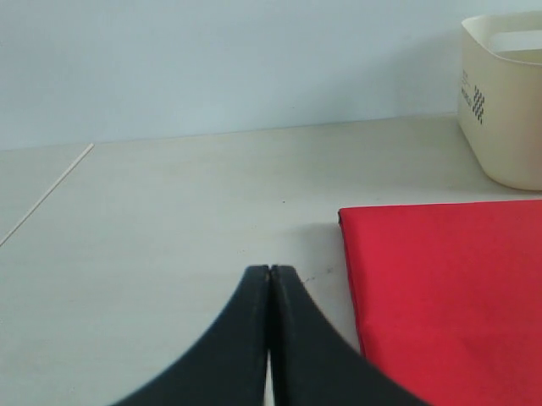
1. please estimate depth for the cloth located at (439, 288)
348 mm
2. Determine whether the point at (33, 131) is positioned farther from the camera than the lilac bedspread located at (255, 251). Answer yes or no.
The camera can't see the lilac bedspread from here.
